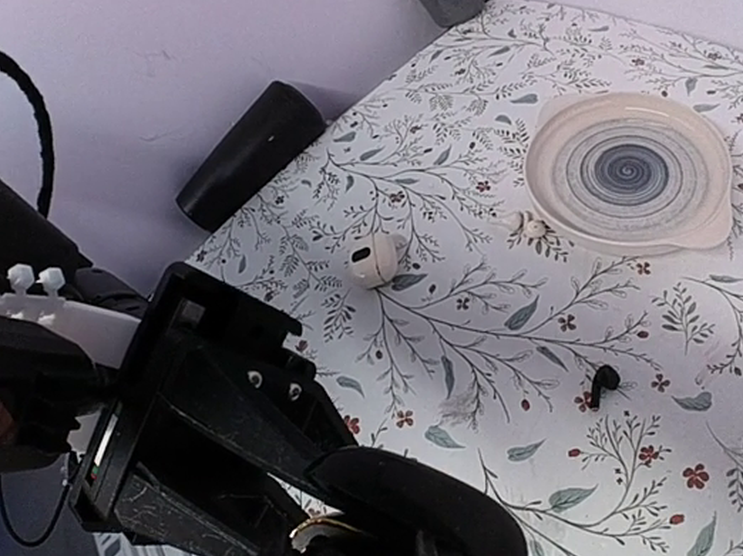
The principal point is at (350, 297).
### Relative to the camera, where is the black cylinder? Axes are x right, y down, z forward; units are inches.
(-3.3, -8.5, 22.6)

